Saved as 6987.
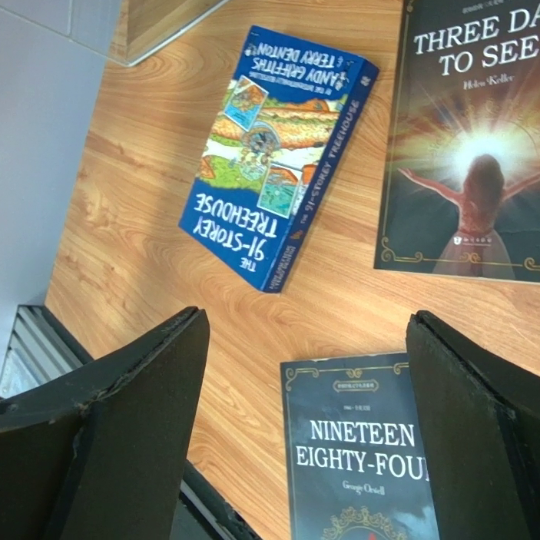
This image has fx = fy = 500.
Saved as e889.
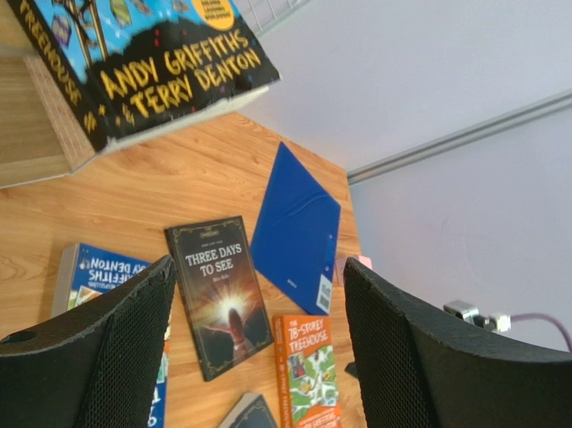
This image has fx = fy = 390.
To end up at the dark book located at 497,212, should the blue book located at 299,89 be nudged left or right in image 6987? right
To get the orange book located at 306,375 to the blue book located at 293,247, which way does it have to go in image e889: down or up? up
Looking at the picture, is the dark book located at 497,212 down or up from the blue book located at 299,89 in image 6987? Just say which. down
